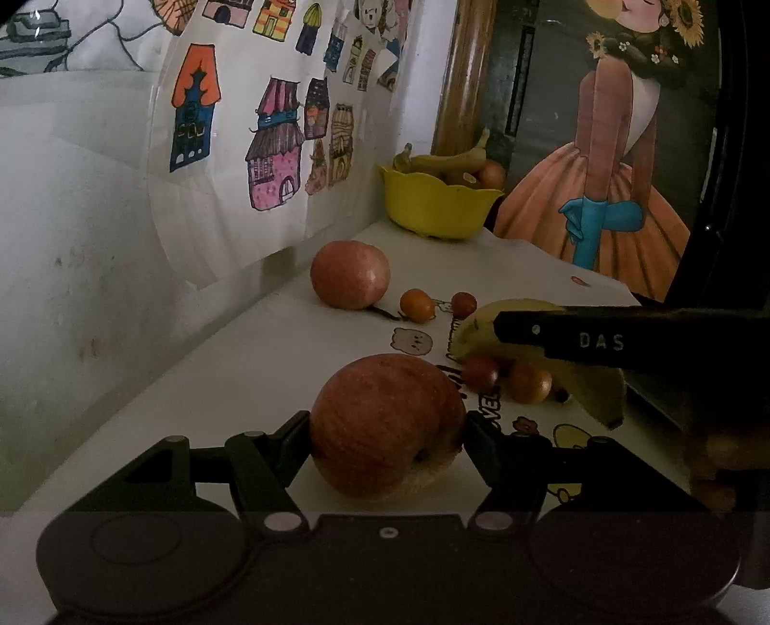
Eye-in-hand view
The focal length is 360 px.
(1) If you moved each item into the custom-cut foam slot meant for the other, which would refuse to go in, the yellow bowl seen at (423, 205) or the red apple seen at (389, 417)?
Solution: the yellow bowl
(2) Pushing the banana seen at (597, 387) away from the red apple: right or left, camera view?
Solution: right
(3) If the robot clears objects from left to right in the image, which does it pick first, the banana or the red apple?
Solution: the red apple
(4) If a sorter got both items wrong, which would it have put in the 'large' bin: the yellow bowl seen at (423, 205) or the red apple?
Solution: the red apple
